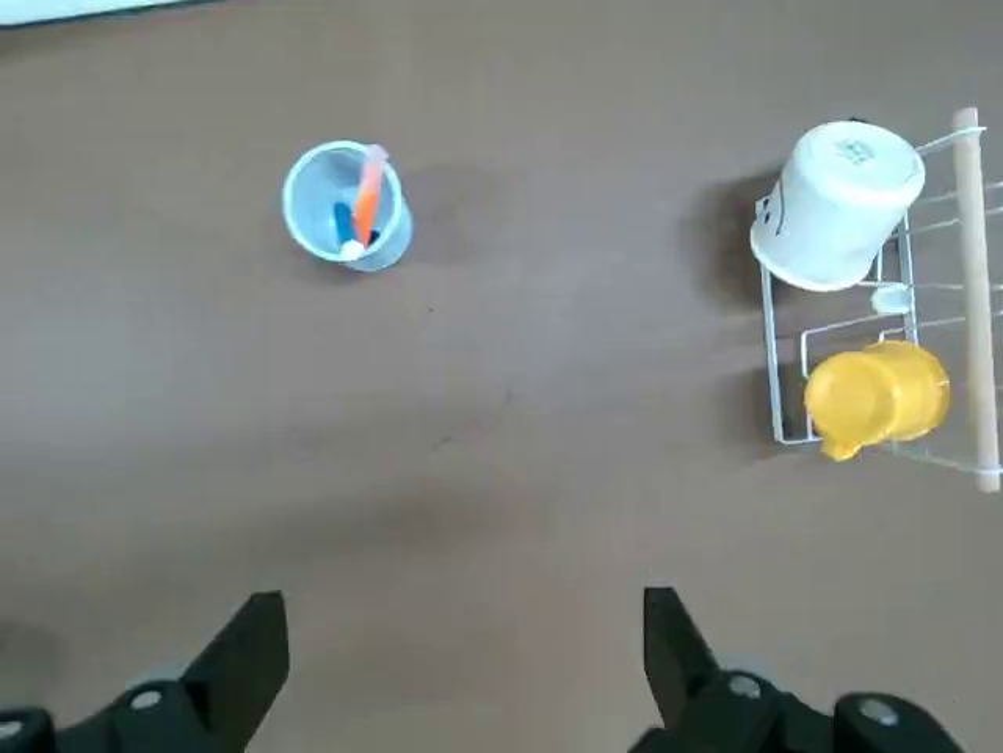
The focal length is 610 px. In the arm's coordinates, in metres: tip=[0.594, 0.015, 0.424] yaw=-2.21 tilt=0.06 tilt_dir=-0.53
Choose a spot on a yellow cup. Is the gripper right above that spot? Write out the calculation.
Yellow cup: pixel (886, 391)
Where the gripper would land: (499, 414)
Gap right in the image ≈ 0.264 m
Gap up in the image ≈ 0.030 m
Image right, in the arm's axes = (cos(yaw), sin(yaw)) = (cos(-2.21), sin(-2.21)) = (-0.597, -0.803)
Image up, in the arm's axes = (-sin(yaw), cos(yaw)) = (0.803, -0.597)
Move = gap right × image right + gap up × image up = 0.264 × (-0.597, -0.803) + 0.030 × (0.803, -0.597) = (-0.134, -0.230) m
New position = tip + move = (0.594, 0.015) + (-0.134, -0.230) = (0.460, -0.215) m
Distance to move = √((-0.134)² + (-0.230)²) = 0.266 m
Lined up (within 0.02 m)? 0.266 ≥ 0.02, so no
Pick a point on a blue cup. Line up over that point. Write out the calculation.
Blue cup: pixel (325, 176)
Where the gripper would land: (499, 414)
Gap right in the image ≈ -0.136 m
Gap up in the image ≈ 0.201 m
Image right, in the arm's axes = (cos(yaw), sin(yaw)) = (cos(-2.21), sin(-2.21)) = (-0.597, -0.803)
Image up, in the arm's axes = (-sin(yaw), cos(yaw)) = (0.803, -0.597)
Move = gap right × image right + gap up × image up = -0.136 × (-0.597, -0.803) + 0.201 × (0.803, -0.597) = (0.243, -0.011) m
New position = tip + move = (0.594, 0.015) + (0.243, -0.011) = (0.837, 0.004) m
Distance to move = √(0.243² + (-0.011)²) = 0.243 m
Already lined up (within 0.02 m)? 0.243 ≥ 0.02, so no
